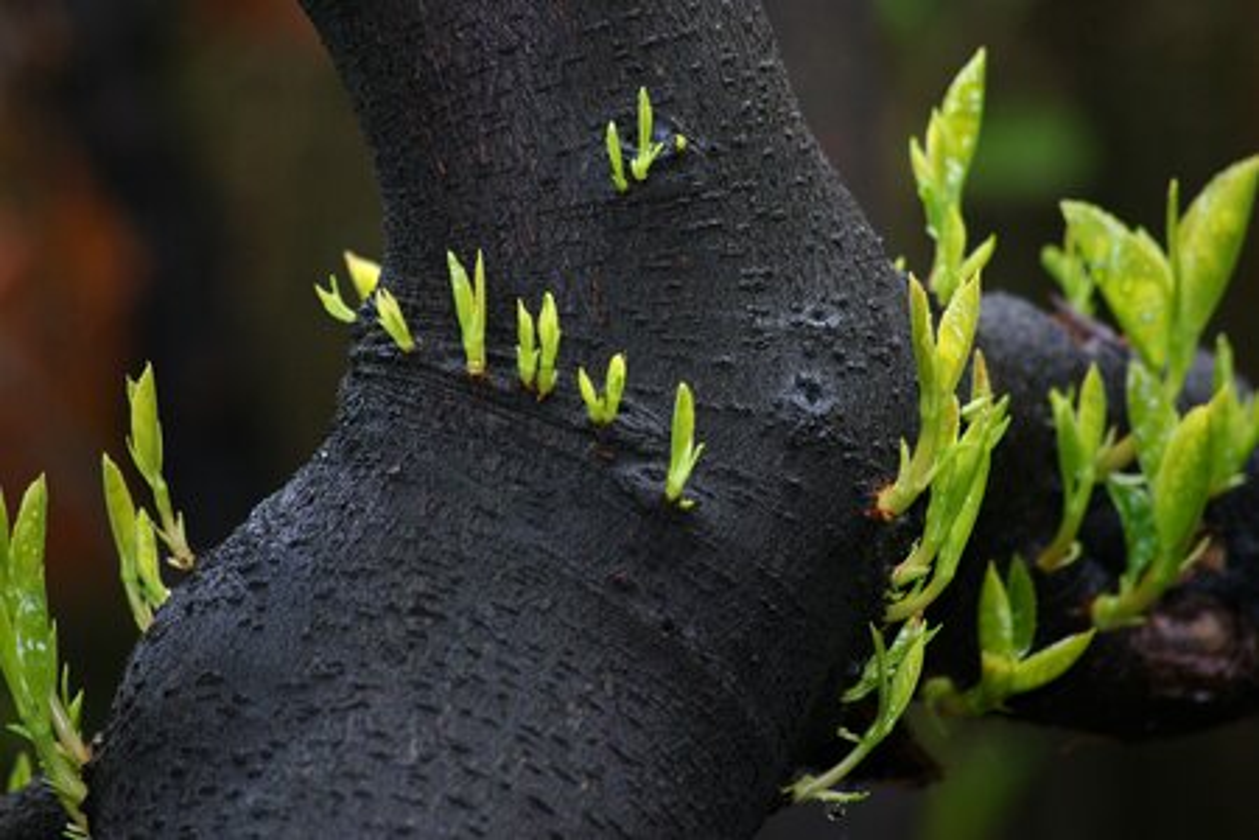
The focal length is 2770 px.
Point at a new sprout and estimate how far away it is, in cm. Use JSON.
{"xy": [152, 466], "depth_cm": 40.9}
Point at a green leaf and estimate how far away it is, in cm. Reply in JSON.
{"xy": [1126, 278], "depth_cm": 48.5}
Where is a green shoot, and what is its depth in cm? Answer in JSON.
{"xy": [949, 177], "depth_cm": 47.5}
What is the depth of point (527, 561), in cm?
38.2
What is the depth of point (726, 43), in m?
0.403
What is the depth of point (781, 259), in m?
0.402
